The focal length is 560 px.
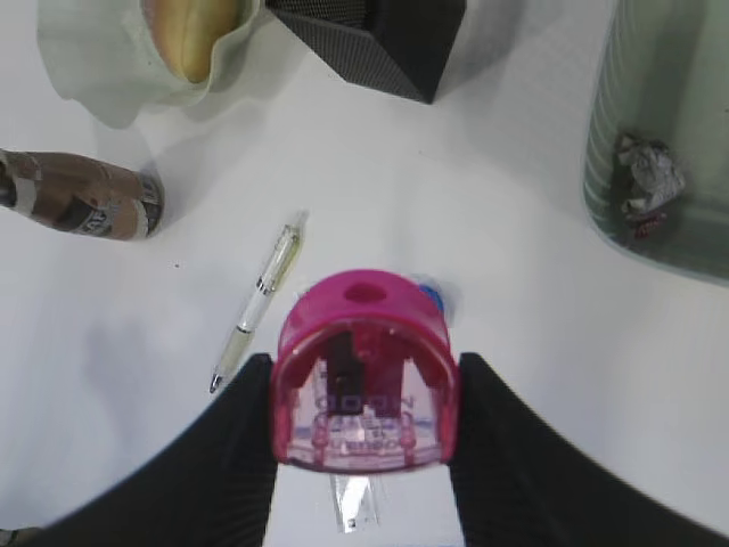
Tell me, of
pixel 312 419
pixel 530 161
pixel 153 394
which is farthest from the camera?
pixel 153 394

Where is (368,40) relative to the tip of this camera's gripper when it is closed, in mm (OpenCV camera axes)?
(2, -140, 182)

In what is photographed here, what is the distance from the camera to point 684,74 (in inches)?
12.94

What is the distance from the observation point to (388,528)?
14.64 inches

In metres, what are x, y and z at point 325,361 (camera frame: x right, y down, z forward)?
(-0.007, 0.020, 0.101)

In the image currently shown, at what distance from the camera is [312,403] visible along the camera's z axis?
10.4cm

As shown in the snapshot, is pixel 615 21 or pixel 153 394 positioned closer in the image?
pixel 615 21

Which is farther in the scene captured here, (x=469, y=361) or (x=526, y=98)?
(x=526, y=98)

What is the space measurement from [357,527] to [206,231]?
0.812ft

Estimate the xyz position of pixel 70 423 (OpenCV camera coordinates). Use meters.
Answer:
(-0.259, 0.150, 0.493)

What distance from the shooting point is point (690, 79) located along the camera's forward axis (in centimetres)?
32.7

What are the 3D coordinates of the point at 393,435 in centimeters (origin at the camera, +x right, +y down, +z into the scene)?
(0.5, 3.5, 10.8)

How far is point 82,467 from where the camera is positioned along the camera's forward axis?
18.98 inches

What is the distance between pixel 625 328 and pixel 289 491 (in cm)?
25.3

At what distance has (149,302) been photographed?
1.541ft

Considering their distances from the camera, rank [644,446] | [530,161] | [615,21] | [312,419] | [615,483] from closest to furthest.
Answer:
[615,483]
[312,419]
[615,21]
[644,446]
[530,161]

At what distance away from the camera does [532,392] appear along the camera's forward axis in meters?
0.346

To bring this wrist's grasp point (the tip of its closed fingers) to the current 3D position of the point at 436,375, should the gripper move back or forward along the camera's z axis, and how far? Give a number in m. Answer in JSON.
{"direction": "back", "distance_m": 0.018}

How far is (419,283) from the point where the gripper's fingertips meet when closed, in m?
0.262

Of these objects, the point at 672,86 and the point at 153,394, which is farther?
the point at 153,394

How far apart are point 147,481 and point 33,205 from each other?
0.360m

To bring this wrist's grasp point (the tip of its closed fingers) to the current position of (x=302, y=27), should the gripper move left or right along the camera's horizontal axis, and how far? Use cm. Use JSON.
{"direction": "left", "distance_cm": 3.7}

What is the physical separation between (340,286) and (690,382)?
11.29 inches

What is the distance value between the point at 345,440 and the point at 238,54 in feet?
1.351

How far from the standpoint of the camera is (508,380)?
1.156ft

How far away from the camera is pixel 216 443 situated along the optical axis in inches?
3.26

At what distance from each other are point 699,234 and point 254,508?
31.0 centimetres
